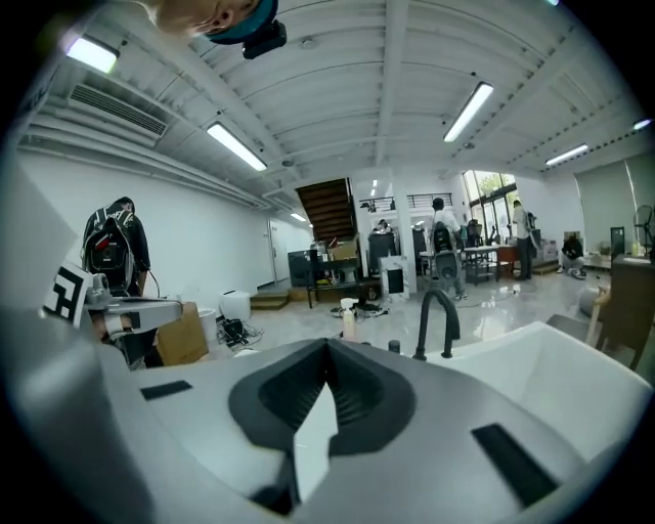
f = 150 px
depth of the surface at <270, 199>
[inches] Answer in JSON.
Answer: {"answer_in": 145.5}
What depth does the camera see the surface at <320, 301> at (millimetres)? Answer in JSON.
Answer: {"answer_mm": 3373}
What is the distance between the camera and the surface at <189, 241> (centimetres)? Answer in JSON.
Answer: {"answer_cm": 208.7}
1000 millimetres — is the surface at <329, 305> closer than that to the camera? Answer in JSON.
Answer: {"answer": false}
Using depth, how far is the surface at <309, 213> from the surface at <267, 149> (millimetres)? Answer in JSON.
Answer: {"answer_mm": 2354}
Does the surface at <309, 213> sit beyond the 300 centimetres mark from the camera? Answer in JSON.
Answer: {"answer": true}
